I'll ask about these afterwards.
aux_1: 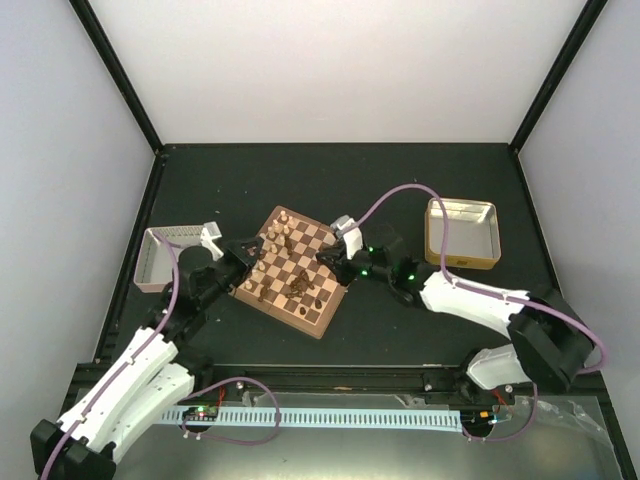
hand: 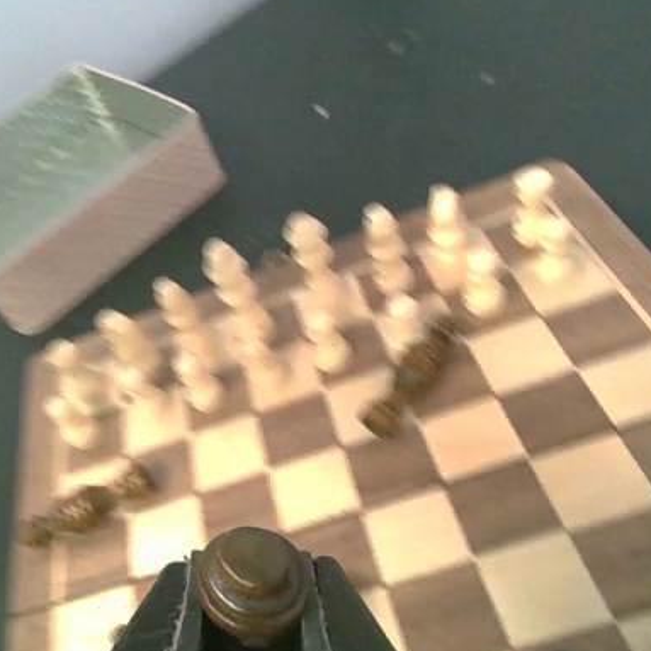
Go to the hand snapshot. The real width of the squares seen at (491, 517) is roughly 0.029 meters.
